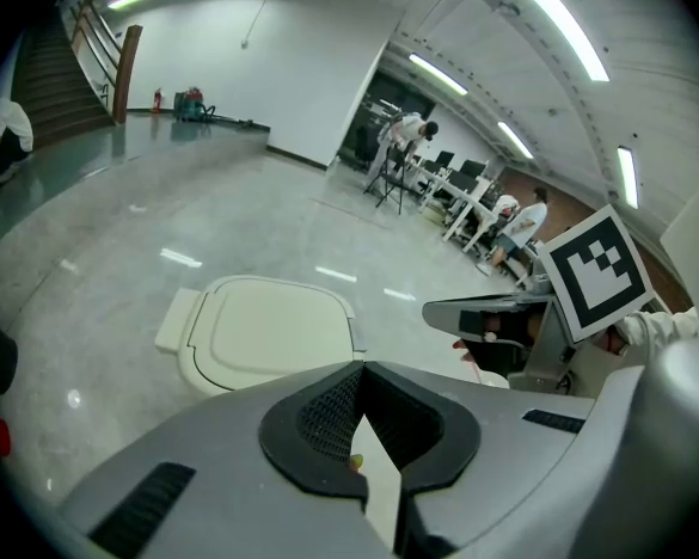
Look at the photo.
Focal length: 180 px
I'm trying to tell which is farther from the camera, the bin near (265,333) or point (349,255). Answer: My answer is point (349,255).
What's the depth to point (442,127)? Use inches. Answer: Roughly 136.5 inches.
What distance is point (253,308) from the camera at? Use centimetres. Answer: 25.3 centimetres or so.
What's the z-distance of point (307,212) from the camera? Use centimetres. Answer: Its depth is about 136.1 centimetres.
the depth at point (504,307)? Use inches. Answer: I'd say 4.3 inches.
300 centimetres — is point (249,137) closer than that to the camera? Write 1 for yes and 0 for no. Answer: 1
